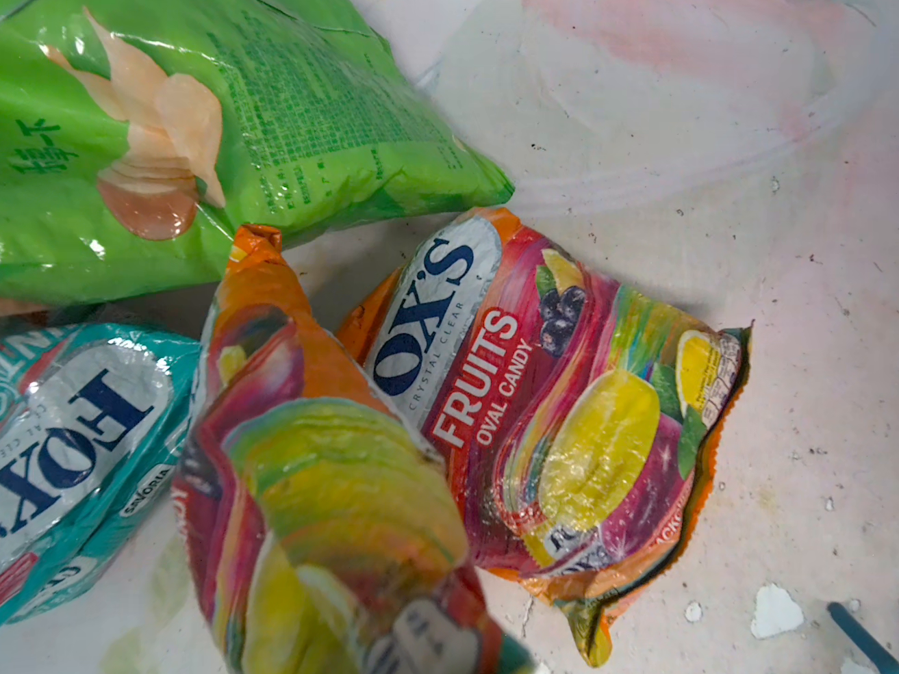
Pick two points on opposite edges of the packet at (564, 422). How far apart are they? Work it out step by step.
Physical size: about 13.3 cm
Opposite edges: (376, 291), (697, 516)
Apparent size = sqrt((697 - 376)^2 + (516 - 291)^2) = 392 px
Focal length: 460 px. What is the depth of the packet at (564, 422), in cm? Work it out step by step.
Depth = focal length * physical size / apparent size = 460 * 13.3 / 392 = 15.6 cm
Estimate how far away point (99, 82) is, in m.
0.120
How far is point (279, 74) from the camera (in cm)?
13.7
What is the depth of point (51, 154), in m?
0.120
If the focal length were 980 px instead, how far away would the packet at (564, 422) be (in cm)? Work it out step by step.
Depth = focal length * physical size / apparent size = 980 * 13.3 / 392 = 33.2 cm
